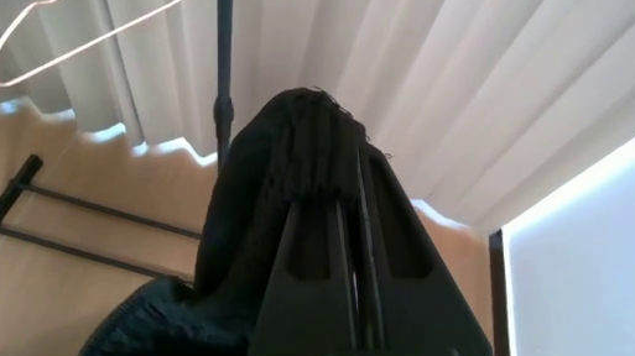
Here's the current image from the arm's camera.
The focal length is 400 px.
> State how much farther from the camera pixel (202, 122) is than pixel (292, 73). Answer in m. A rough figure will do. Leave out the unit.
0.2
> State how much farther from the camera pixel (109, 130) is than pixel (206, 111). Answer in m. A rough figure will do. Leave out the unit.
0.2
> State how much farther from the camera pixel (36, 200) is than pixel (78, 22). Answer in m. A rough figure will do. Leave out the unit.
0.2
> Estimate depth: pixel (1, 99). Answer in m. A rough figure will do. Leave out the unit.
1.5
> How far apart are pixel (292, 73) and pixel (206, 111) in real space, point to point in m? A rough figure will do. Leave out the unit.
0.4
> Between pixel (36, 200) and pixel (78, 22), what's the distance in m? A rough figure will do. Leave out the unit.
0.6
